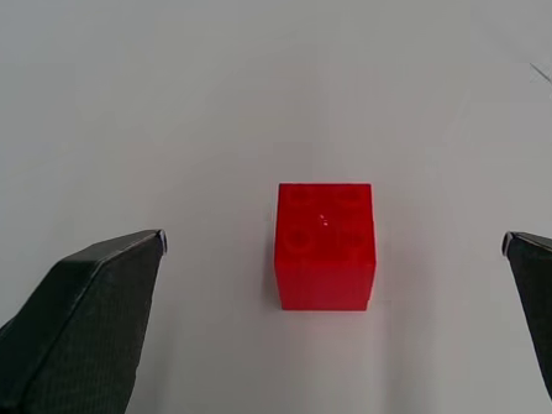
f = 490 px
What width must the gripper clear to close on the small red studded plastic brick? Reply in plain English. My estimate is 1.1 inches.
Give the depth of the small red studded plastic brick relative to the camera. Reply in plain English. Estimated at 5.6 inches.
